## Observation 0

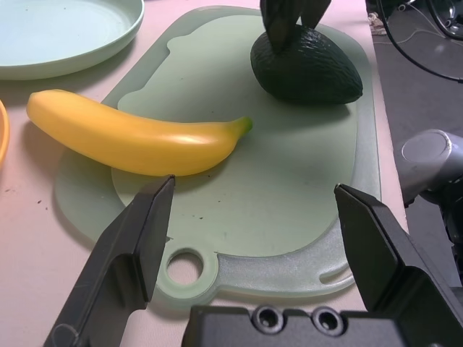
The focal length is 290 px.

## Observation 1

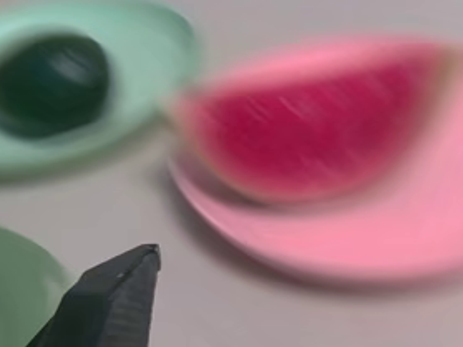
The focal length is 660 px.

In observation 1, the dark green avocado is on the left.
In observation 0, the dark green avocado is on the right.
